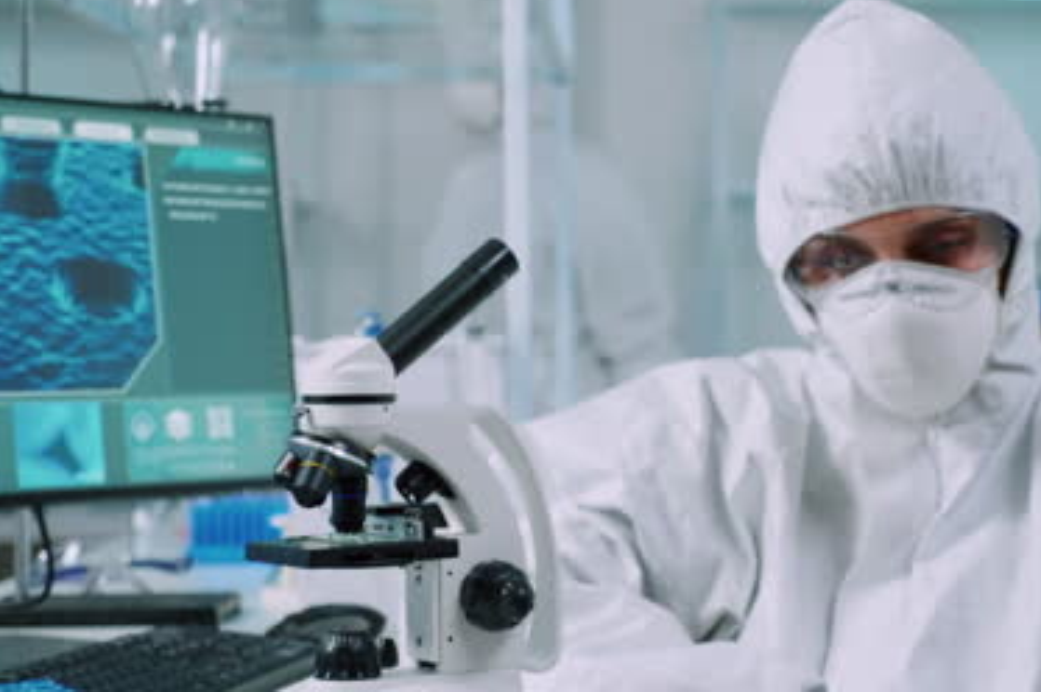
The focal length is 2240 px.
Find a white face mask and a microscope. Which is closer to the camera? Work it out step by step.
White face mask: at (911, 333), depth: about 160.7 cm
Microscope: at (442, 492), depth: about 126.9 cm
Compare the depths: 126.9 < 160.7
Answer: microscope
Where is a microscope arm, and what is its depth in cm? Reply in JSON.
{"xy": [489, 512], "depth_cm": 126.2}
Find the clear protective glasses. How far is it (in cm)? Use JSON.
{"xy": [902, 246], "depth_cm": 165.0}
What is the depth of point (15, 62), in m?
1.810
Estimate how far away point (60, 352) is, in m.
1.568
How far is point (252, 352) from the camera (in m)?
1.676
